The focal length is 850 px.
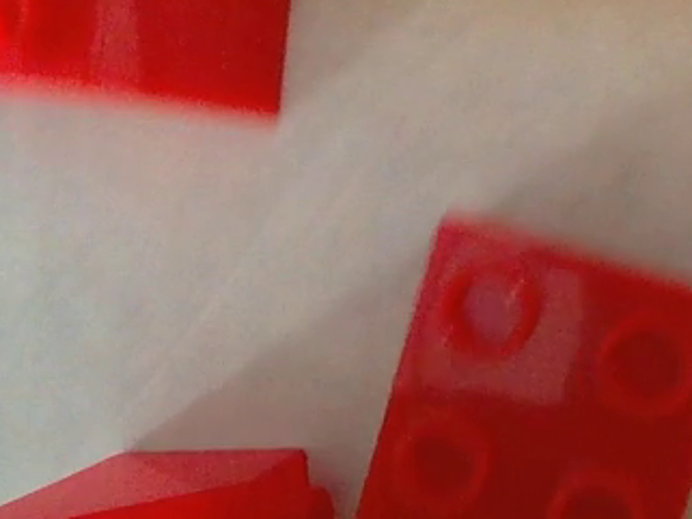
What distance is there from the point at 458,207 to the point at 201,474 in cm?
4.5

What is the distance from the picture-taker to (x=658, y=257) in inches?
3.79

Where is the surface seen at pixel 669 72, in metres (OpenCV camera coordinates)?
(0.038, -0.022, 0.095)

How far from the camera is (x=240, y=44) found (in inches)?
4.11

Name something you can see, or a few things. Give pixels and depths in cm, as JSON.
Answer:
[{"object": "flat red six-stud brick", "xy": [544, 489], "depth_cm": 8.1}]

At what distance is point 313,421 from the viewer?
4.43 inches

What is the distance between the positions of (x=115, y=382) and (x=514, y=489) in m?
0.063

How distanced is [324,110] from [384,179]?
1.2 cm

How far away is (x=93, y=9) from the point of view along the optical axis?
0.296 ft

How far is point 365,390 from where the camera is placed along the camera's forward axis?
110mm

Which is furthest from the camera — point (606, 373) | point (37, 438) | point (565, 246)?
point (37, 438)

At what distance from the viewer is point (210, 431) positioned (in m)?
0.118

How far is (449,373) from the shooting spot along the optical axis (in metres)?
0.084

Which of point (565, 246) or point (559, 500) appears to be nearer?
point (559, 500)

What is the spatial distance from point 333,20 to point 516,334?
0.165 feet

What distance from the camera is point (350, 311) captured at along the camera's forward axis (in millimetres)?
110

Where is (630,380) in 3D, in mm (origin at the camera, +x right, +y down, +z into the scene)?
(27, 12, 79)
